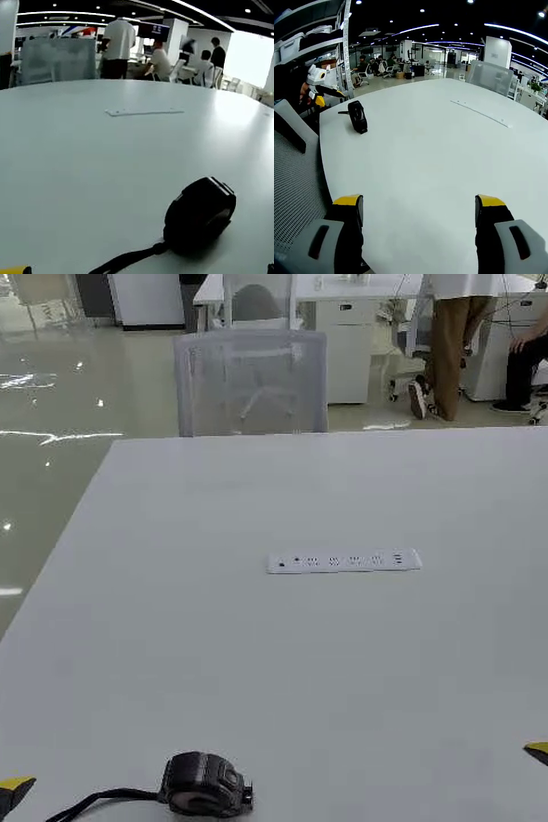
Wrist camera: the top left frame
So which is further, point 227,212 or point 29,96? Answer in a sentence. Point 29,96 is further away.
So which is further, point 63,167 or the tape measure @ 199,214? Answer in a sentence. Point 63,167 is further away.
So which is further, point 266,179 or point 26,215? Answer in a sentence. Point 266,179 is further away.
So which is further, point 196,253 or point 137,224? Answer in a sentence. Point 137,224 is further away.
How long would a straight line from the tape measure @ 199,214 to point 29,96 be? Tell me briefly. 29.0 in or so.
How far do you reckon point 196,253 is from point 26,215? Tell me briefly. Close to 8.9 in.
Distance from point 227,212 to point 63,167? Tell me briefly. 10.3 in
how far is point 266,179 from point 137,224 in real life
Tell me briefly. 11.9 in
